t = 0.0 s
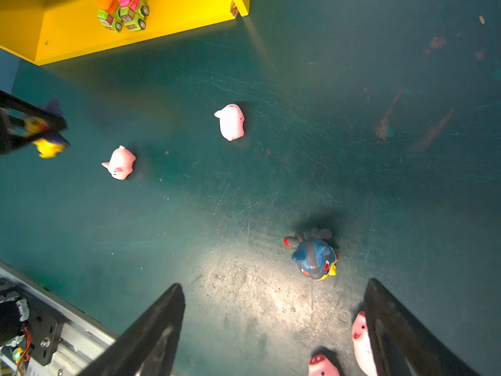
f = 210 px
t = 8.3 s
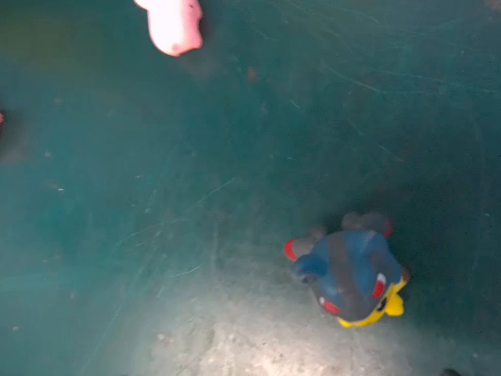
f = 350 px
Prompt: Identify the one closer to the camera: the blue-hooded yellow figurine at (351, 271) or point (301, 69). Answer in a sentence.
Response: The blue-hooded yellow figurine at (351, 271) is in front.

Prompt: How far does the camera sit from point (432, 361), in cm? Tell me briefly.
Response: Roughly 16.1 centimetres.

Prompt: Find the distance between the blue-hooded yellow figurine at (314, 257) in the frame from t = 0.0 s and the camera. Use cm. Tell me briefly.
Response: 18.5 centimetres.

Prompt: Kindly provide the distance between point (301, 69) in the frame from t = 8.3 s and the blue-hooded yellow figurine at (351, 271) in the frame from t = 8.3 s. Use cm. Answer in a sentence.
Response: My estimate is 12.6 centimetres.

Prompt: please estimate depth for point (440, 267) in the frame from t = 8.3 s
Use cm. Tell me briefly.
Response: 16.4 centimetres.

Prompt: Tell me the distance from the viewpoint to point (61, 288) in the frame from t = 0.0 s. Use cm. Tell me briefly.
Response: 40.1 centimetres from the camera.

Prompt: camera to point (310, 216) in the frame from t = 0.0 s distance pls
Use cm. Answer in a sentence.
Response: The depth is 24.7 centimetres.

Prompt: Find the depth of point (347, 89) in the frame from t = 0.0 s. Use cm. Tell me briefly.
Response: Depth: 23.9 centimetres.

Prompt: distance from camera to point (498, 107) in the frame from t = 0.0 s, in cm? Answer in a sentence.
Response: That's 18.2 centimetres.

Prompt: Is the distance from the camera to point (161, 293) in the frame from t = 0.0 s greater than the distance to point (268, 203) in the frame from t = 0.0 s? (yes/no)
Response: Yes

